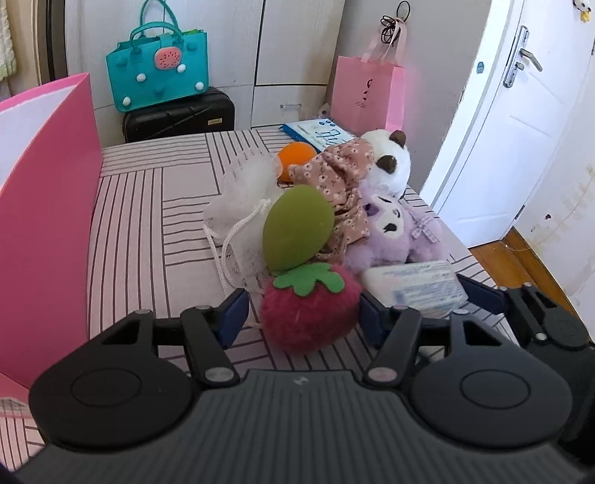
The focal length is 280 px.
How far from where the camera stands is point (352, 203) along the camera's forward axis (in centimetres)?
19.0

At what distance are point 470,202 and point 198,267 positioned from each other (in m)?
1.06

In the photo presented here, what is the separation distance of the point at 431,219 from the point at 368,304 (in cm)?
13.9

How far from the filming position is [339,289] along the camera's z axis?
13.7 cm

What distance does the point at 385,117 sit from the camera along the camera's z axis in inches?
30.00

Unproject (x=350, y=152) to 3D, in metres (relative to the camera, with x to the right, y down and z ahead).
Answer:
(0.037, -0.056, 0.195)

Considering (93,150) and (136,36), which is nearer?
(93,150)

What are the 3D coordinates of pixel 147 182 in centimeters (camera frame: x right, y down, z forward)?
(-15.4, -4.8, 24.7)

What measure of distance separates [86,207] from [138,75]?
62.7 cm

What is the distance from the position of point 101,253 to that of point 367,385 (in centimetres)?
21.3

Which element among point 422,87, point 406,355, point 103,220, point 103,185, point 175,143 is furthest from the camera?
point 422,87

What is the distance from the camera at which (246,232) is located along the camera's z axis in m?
0.18

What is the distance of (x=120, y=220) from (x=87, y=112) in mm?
117

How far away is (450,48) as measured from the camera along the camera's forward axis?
551 mm

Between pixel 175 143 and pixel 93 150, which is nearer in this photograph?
pixel 93 150

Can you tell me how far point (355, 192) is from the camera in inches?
7.59

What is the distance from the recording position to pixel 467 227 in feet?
3.48

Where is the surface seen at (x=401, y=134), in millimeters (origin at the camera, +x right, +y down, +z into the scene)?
(98, -92, 245)

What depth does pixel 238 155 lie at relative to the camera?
0.31 meters

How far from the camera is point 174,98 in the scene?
700 millimetres

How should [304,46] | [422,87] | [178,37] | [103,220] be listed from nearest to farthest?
[103,220]
[178,37]
[422,87]
[304,46]

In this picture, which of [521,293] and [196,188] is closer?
[521,293]

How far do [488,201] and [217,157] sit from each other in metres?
1.12
